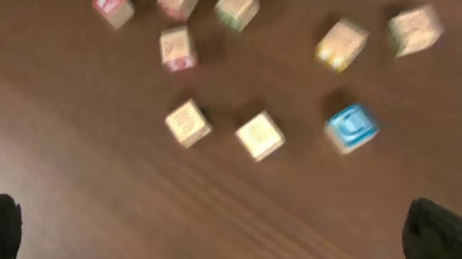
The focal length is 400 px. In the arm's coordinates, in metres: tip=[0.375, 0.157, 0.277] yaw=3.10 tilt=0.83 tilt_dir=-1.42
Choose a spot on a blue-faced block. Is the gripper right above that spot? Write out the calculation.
Blue-faced block: at (352, 128)
Where the gripper would land: (276, 227)
Gap right in the image: about 0.071 m
Gap up in the image: about 0.080 m
Image right, in the arm's axes = (cos(yaw), sin(yaw)) = (cos(3.10), sin(3.10)) = (-0.999, 0.042)
Image up, in the arm's axes = (-sin(yaw), cos(yaw)) = (-0.042, -0.999)
Move = gap right * image right + gap up * image up = 0.071 * (-0.999, 0.042) + 0.080 * (-0.042, -0.999) = (-0.074, -0.077) m
Goal = tip + move = (0.375, 0.157) + (-0.074, -0.077) = (0.301, 0.080) m
Length of the move = sqrt((-0.074)^2 + (-0.077)^2) = 0.107 m
Lined up (within 0.02 m)? 0.107 >= 0.02, so no
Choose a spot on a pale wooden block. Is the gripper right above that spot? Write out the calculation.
Pale wooden block: at (187, 123)
Where the gripper would land: (276, 227)
Gap right in the image: about -0.078 m
Gap up in the image: about 0.093 m
Image right, in the arm's axes = (cos(yaw), sin(yaw)) = (cos(3.10), sin(3.10)) = (-0.999, 0.042)
Image up, in the arm's axes = (-sin(yaw), cos(yaw)) = (-0.042, -0.999)
Move = gap right * image right + gap up * image up = -0.078 * (-0.999, 0.042) + 0.093 * (-0.042, -0.999) = (0.074, -0.096) m
Goal = tip + move = (0.375, 0.157) + (0.074, -0.096) = (0.449, 0.061) m
Length of the move = sqrt(0.074^2 + (-0.096)^2) = 0.121 m
Lined up (within 0.02 m)? 0.121 >= 0.02, so no
